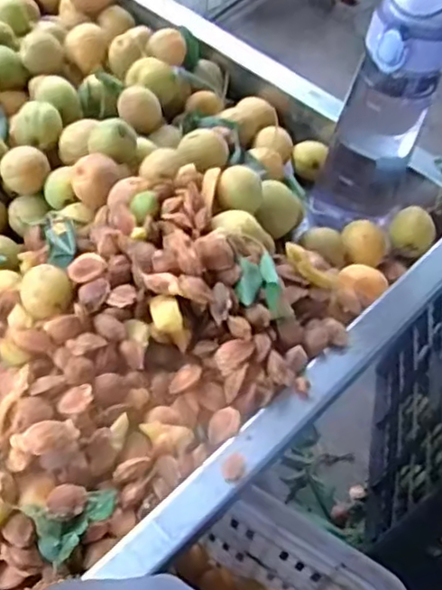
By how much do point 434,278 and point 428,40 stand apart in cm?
16.7

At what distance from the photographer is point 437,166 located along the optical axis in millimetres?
576

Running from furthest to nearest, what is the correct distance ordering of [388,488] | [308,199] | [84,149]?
[388,488]
[308,199]
[84,149]

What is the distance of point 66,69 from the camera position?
0.628 m

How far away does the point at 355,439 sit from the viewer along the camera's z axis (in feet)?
3.043

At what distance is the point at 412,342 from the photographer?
90.4 centimetres

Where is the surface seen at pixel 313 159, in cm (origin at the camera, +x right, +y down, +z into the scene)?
(8.4, -12.3, 59.7)

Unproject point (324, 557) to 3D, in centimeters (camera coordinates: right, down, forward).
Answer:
(9.0, 22.8, 54.5)

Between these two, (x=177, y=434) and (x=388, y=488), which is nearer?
(x=177, y=434)

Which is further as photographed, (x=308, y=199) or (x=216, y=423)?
(x=308, y=199)

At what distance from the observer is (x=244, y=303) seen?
1.379ft

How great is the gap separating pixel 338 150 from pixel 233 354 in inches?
8.77

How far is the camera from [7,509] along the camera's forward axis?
1.096ft

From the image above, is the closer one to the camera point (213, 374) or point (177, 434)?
point (177, 434)

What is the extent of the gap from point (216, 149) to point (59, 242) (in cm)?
17.2

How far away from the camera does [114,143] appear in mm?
499

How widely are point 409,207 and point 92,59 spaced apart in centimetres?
32.4

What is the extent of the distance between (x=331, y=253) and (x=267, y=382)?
0.165m

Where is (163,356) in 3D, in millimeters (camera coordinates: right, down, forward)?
(-37, 40, 412)

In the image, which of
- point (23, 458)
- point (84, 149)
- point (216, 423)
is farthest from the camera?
point (84, 149)

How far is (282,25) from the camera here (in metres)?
1.623

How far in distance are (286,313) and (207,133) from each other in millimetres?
195

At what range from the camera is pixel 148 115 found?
0.564 meters
